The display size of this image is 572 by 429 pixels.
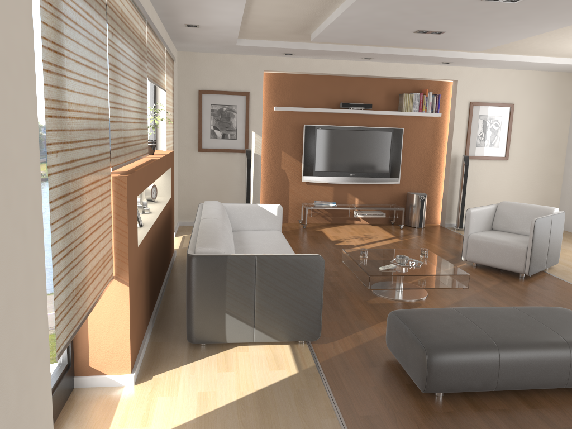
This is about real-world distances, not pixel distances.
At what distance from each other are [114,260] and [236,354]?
107 cm

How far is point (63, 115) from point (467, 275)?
140 inches

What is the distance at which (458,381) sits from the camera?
2.73 meters

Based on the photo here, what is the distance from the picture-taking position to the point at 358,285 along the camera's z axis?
4825 millimetres

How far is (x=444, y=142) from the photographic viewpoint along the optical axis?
8.02 metres

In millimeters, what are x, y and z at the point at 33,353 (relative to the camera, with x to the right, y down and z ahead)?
(-813, 447, 1594)

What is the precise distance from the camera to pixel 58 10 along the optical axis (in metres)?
1.76

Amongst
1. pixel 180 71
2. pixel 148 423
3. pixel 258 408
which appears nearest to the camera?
pixel 148 423

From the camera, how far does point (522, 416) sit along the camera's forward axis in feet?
8.72

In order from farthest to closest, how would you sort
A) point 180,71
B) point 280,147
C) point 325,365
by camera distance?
point 280,147
point 180,71
point 325,365

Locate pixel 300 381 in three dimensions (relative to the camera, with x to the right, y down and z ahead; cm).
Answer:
(8, 99, 295)

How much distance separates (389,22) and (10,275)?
4.23m

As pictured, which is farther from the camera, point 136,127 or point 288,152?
point 288,152

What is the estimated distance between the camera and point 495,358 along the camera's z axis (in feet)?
9.00

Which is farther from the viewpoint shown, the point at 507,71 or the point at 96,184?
the point at 507,71

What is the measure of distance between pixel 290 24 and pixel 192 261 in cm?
325

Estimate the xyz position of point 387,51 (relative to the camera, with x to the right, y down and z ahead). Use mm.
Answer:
(1350, -2176, 6598)

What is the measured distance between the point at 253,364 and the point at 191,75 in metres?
5.05

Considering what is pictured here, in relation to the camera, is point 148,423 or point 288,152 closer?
point 148,423

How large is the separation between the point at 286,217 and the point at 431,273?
387cm

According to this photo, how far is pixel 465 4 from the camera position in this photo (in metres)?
3.96

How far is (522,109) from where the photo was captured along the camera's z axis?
7839mm

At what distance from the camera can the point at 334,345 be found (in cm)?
346
